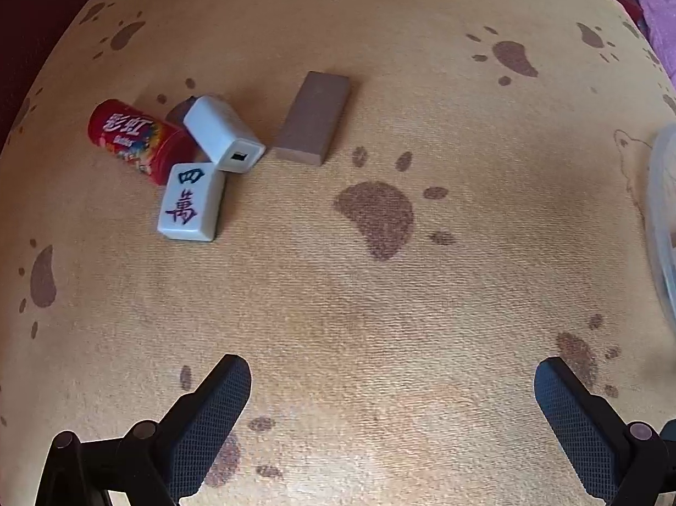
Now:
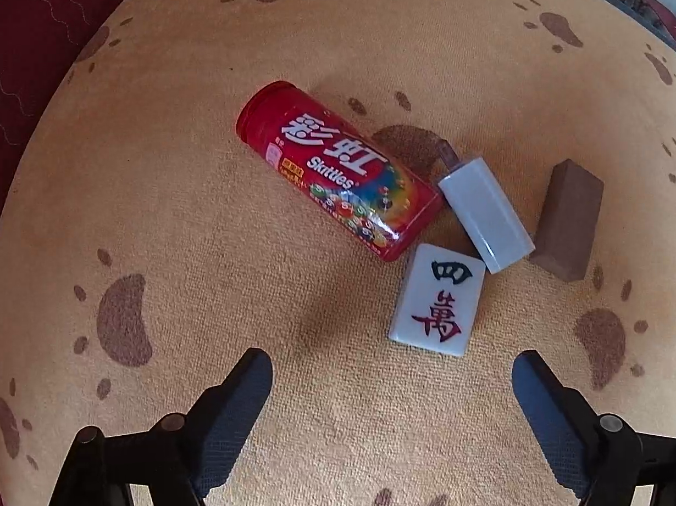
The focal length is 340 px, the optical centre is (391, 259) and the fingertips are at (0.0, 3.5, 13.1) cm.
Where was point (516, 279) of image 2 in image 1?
[266, 175]
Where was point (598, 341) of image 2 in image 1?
[369, 212]
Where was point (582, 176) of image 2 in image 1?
[322, 79]
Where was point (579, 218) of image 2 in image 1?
[313, 110]
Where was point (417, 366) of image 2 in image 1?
[192, 256]
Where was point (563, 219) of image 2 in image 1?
[296, 116]
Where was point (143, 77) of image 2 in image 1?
[48, 127]
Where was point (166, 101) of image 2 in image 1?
[61, 138]
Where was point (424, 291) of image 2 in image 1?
[173, 194]
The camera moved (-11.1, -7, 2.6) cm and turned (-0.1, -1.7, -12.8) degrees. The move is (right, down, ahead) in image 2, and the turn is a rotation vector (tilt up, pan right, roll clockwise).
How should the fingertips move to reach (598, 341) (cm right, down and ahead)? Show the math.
Match in image 1: (369, 212)
Lens distortion: too large to triangulate
Depth by eye ≈ 15.3 cm
Right of the camera ≈ 11.1 cm
Down from the camera ≈ 4.4 cm
Offset = (right, down, depth) - fingertips = (11.1, 4.4, 15.3) - (0.0, 3.5, 13.1) = (11.1, 0.9, 2.2) cm
Would the fingertips close on that exact spot? no
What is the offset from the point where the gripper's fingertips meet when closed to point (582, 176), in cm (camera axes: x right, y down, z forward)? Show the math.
Match in image 1: (322, 79)
Lens distortion: too large to triangulate
Depth by eye ≈ 15.3 cm
Right of the camera ≈ 10.0 cm
Down from the camera ≈ -4.3 cm
Offset = (right, down, depth) - fingertips = (10.0, -4.3, 15.3) - (0.0, 3.5, 13.1) = (10.0, -7.8, 2.2) cm
Would the fingertips close on that exact spot? no
